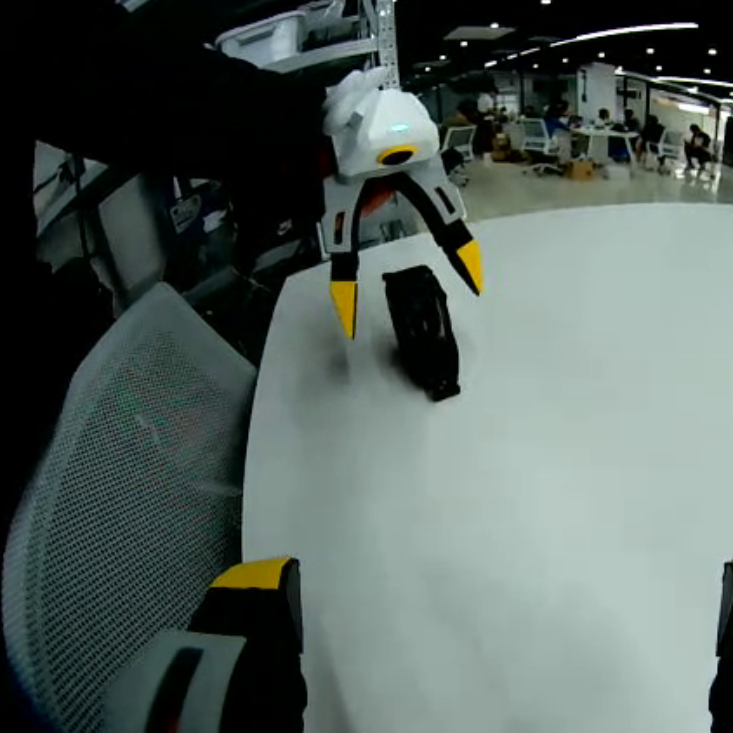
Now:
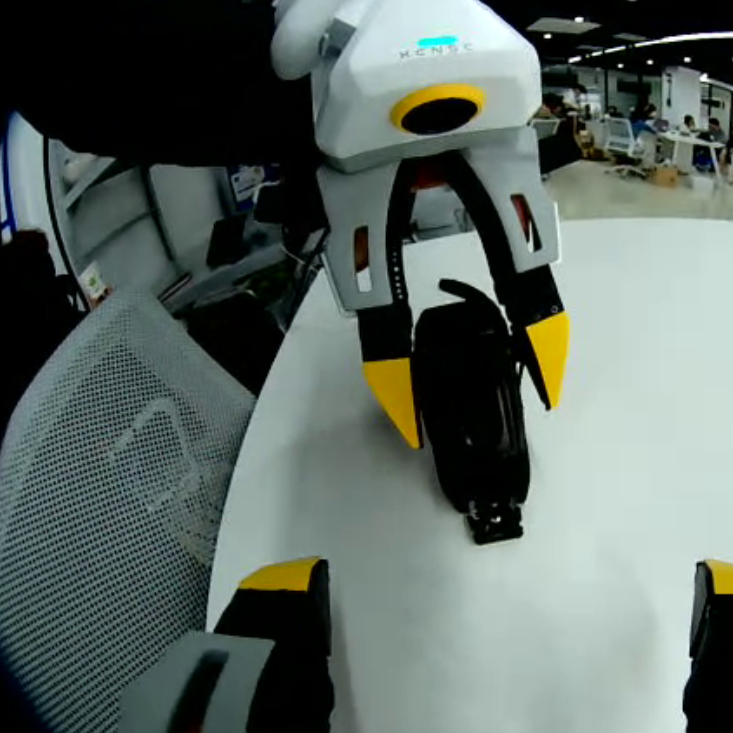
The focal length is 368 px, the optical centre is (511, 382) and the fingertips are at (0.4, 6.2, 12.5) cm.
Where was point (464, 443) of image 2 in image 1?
[410, 335]
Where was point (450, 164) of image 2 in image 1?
[399, 179]
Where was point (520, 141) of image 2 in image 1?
[432, 163]
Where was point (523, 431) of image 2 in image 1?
[452, 331]
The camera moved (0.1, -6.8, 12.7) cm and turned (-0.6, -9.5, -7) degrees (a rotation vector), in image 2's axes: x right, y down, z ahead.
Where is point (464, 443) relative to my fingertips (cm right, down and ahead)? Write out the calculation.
Same point in image 1: (410, 335)
Lens distortion: small
Without the rotation = (410, 335) rotated by (0.6, 9.5, 7) degrees = (480, 325)
Disparity in y = 325 - 443 = -118 px
Pixels from centre = 325 - 382 = -57 px
Depth = (focal length · move down - pixels from centre · move ahead) / disparity = (368 · (-6.8) - (-57) · 12.7) / (-118) = (-2502.4 - (-723.9)) / (-118) = -1778.5 / (-118) = 15.1 cm
Right of the camera = (x - centre x) · depth / focal length = (464 - 511) · 15.1 / 368 = -1.9 cm
Down from the camera = (y - centre y) · depth / focal length = (443 - 382) · 15.1 / 368 = 2.5 cm
Offset = (right, down, depth) - fingertips = (-1.9, 2.5, 15.1) - (0.4, 6.2, 12.5) = (-2.3, -3.7, 2.6) cm
Is that point where the fingertips would close? no
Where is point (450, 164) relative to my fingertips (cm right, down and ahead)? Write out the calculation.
Same point in image 1: (399, 179)
Lens distortion: too large to triangulate
Depth ≈ 14.2 cm
Right of the camera ≈ -2.7 cm
Down from the camera ≈ -9.8 cm
Offset = (right, down, depth) - fingertips = (-2.7, -9.8, 14.2) - (0.4, 6.2, 12.5) = (-3.1, -16.0, 1.7) cm
Is that point where the fingertips would close? no
